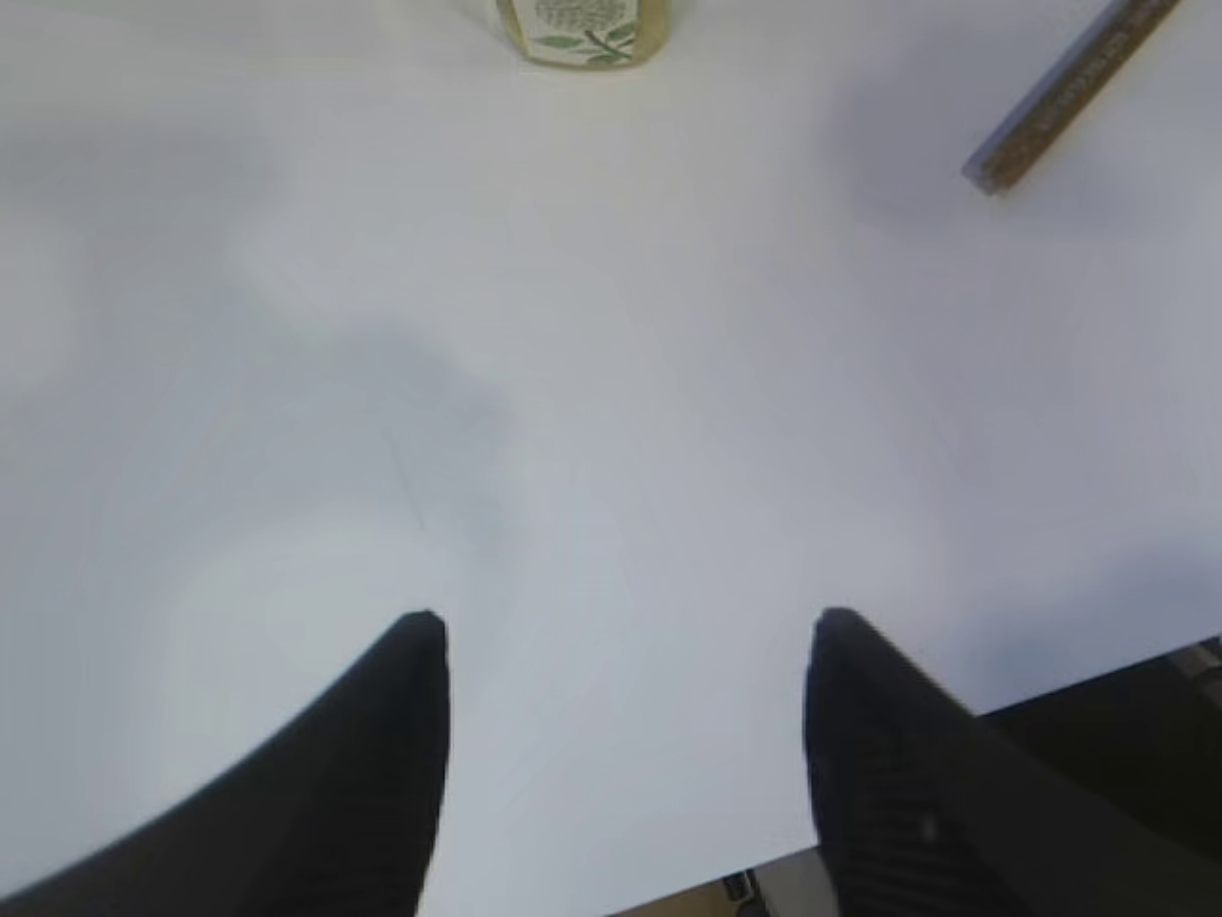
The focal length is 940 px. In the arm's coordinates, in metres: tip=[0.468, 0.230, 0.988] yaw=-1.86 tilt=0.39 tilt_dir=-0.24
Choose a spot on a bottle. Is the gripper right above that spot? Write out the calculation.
Bottle: at (562, 33)
Going straight down, the gripper lands at: (632, 532)
Error right in the picture ≈ -0.023 m
Error up in the picture ≈ 0.163 m
Picture right, in the arm's axes = (cos(yaw), sin(yaw)) = (cos(-1.86), sin(-1.86)) = (-0.285, -0.958)
Picture up, in the arm's axes = (-sin(yaw), cos(yaw)) = (0.958, -0.285)
Move = error right × picture right + error up × picture up = -0.023 × (-0.285, -0.958) + 0.163 × (0.958, -0.285) = (0.163, -0.024) m
Target = tip + move = (0.468, 0.230) + (0.163, -0.024) = (0.631, 0.206) m
Length of the move = √(0.163² + (-0.024)²) = 0.165 m
Lined up (within 0.02 m)? 0.165 ≥ 0.02, so no
